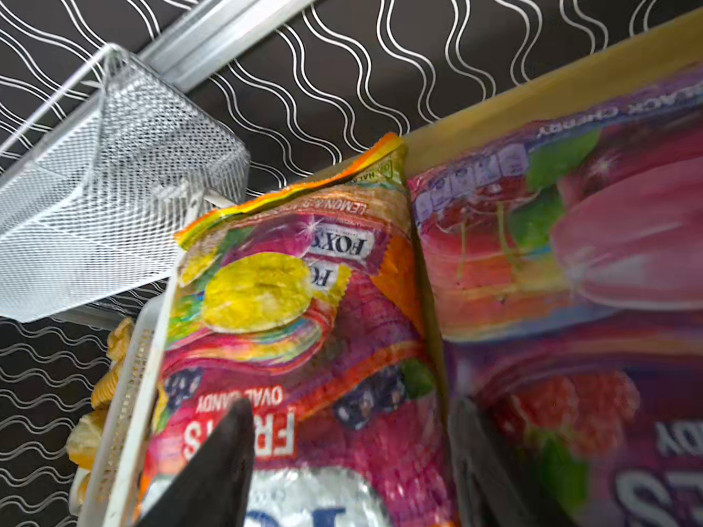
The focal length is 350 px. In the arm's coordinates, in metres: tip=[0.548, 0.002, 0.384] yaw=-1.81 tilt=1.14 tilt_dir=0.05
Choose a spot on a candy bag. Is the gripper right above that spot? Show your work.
Candy bag: at (296, 324)
Spot straight below the gripper: (373, 421)
Gap right in the picture ≈ -0.025 m
Gap up in the picture ≈ 0.029 m
Picture right, in the arm's axes = (cos(yaw), sin(yaw)) = (cos(-1.81), sin(-1.81)) = (-0.237, -0.972)
Picture up, in the arm's axes = (-sin(yaw), cos(yaw)) = (0.972, -0.237)
Move = gap right × picture right + gap up × picture up = -0.025 × (-0.237, -0.972) + 0.029 × (0.972, -0.237) = (0.034, 0.017) m
New position = tip + move = (0.548, 0.002) + (0.034, 0.017) = (0.582, 0.019) m
Length of the move = √(0.034² + 0.017²) = 0.038 m
Lined up (within 0.02 m)? 0.038 ≥ 0.02, so no
